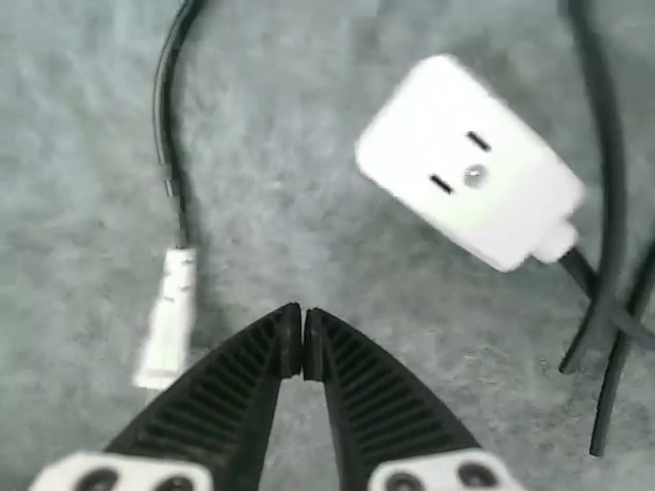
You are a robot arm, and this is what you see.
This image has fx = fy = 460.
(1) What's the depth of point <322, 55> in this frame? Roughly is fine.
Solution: 113 mm.
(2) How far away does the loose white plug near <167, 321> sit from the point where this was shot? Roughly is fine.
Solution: 137 mm.
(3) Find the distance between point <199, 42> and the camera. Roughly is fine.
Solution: 112 mm.
